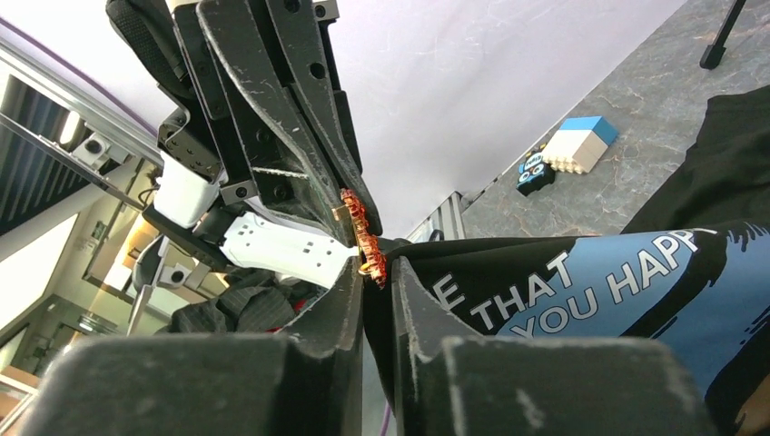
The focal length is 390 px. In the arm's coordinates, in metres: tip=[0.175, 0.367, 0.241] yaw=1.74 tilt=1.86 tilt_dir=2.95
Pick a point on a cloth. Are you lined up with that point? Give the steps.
Cloth: pixel (664, 282)
Going straight down, the gripper lands at: (378, 263)
Error right in the picture ≈ 0.066 m
Error up in the picture ≈ 0.002 m
Picture right, in the arm's axes = (cos(yaw), sin(yaw)) = (cos(1.74), sin(1.74)) = (-0.168, 0.986)
Picture up, in the arm's axes = (-sin(yaw), cos(yaw)) = (-0.986, -0.168)
Move = error right × picture right + error up × picture up = 0.066 × (-0.168, 0.986) + 0.002 × (-0.986, -0.168) = (-0.013, 0.065) m
Target = tip + move = (0.175, 0.367) + (-0.013, 0.065) = (0.162, 0.432) m
Distance to move = √((-0.013)² + 0.065²) = 0.066 m
Lined up (within 0.02 m)? 0.066 ≥ 0.02, so no
